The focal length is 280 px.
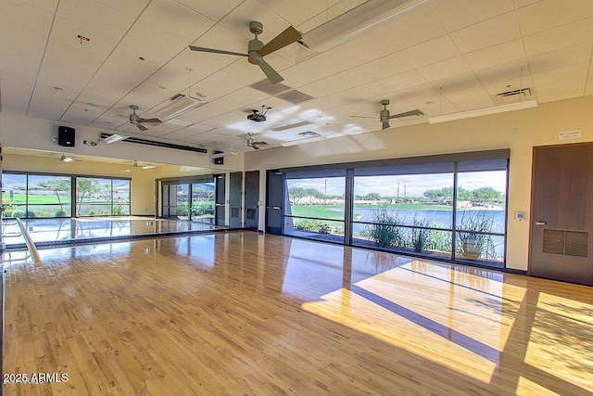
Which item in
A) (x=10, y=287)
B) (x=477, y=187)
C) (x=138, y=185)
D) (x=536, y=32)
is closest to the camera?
(x=536, y=32)

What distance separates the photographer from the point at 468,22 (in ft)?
9.77

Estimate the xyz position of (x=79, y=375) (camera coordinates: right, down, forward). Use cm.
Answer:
(-170, 138, 220)

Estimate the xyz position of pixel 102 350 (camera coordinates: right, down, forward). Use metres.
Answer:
(-1.77, 1.38, 2.56)

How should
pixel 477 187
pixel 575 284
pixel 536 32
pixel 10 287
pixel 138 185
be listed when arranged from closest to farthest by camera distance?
pixel 536 32 → pixel 10 287 → pixel 575 284 → pixel 477 187 → pixel 138 185

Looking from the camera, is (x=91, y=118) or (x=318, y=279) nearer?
(x=318, y=279)

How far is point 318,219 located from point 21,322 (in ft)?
25.6

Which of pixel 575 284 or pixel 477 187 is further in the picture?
pixel 477 187

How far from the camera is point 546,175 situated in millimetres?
5438

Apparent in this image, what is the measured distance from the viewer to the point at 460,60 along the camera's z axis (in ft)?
12.4

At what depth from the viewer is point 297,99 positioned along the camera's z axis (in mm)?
5371

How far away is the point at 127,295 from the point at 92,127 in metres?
6.06

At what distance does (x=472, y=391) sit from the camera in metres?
2.12

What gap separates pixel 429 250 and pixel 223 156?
7.54 m

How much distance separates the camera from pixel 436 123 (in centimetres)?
679

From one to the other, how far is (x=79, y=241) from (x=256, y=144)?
5633mm

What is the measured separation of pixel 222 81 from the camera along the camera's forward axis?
4582 millimetres

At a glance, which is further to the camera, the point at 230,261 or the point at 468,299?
the point at 230,261

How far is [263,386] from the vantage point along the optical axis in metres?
2.14

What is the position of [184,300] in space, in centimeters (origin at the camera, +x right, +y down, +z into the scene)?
(-153, 140, 387)

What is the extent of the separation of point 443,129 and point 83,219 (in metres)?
12.2

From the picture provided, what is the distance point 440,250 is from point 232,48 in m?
6.55

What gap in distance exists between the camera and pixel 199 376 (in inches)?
87.9
